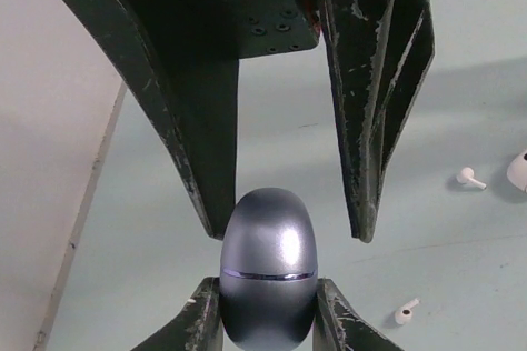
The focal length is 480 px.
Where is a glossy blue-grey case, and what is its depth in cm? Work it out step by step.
Pixel: (267, 240)
Edges: (220, 271), (317, 271)
Size in pixels = 317 - 220 = 97 px
Physical size ≈ 2.6 cm
Distance from the camera = focal length * physical size / size in pixels = 480 * 2.6 / 97 = 12.9 cm
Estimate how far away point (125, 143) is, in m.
0.719
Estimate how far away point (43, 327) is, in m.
0.608
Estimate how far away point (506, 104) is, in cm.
53.7
